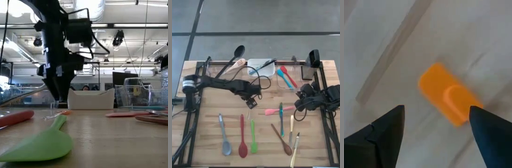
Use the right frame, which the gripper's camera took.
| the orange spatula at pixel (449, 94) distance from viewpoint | 13.6 cm |
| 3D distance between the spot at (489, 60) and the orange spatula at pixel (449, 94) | 4.7 cm |
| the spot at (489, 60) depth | 13.8 cm |
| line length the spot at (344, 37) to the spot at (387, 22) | 4.3 cm |
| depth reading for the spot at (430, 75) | 13.7 cm |
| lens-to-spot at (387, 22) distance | 13.5 cm |
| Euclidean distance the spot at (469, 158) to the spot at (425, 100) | 7.3 cm |
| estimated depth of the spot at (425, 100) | 14.4 cm |
